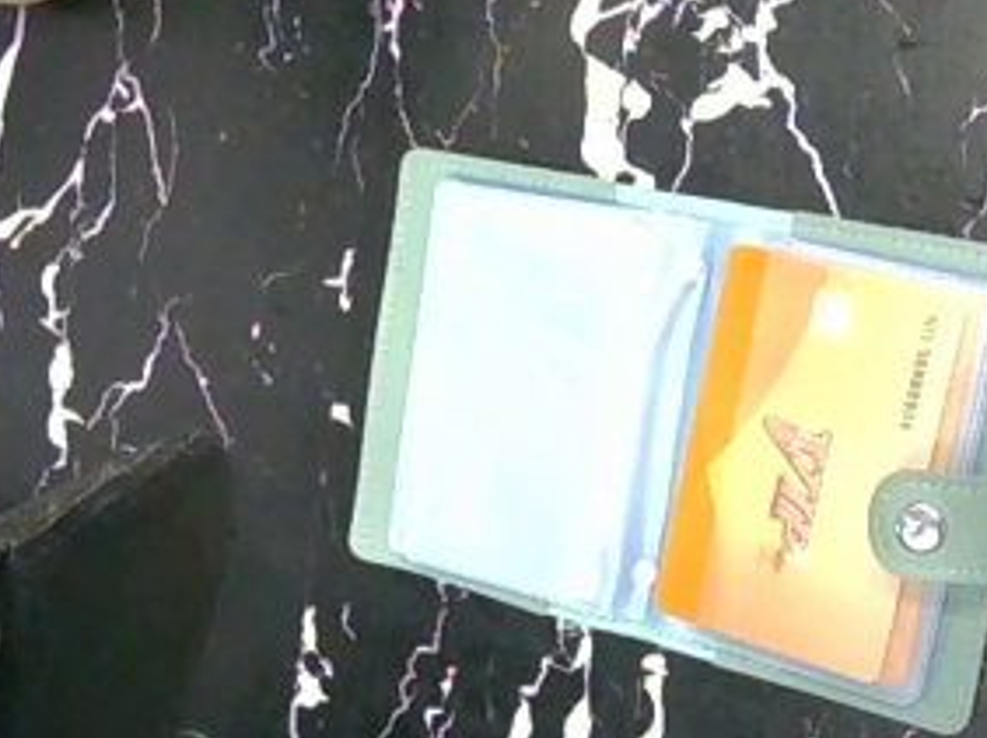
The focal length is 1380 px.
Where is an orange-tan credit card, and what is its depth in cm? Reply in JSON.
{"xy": [831, 362], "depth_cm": 29.6}
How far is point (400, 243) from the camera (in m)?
0.340
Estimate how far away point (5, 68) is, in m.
0.396
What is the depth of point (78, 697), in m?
0.108
